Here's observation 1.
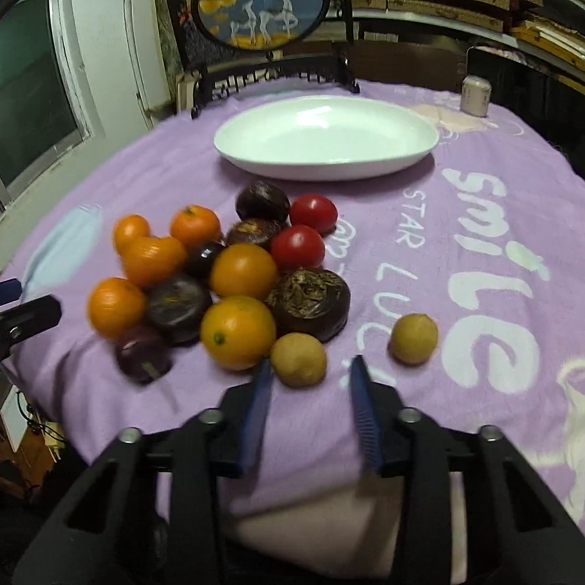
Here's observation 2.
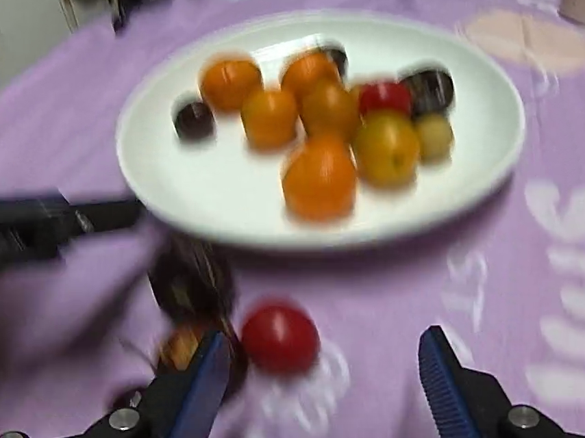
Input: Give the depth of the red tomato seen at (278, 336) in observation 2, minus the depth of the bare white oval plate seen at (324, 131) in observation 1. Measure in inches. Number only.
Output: -6.4
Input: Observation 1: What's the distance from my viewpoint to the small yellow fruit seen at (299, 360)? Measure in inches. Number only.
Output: 4.5
